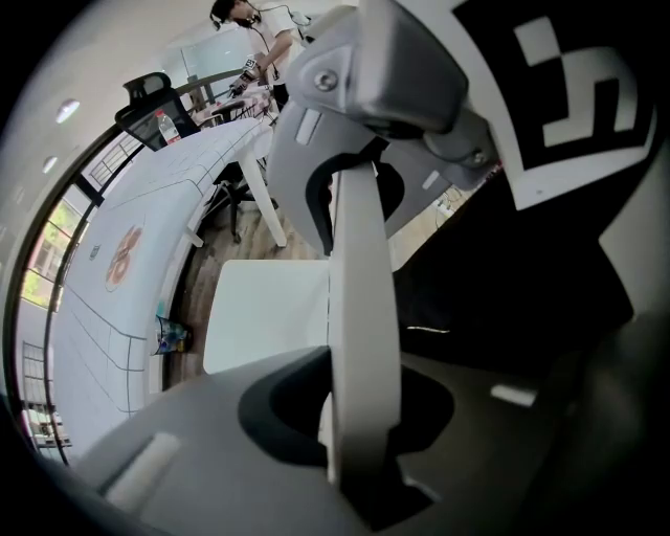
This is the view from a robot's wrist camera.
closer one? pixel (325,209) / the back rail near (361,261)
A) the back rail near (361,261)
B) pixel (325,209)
A

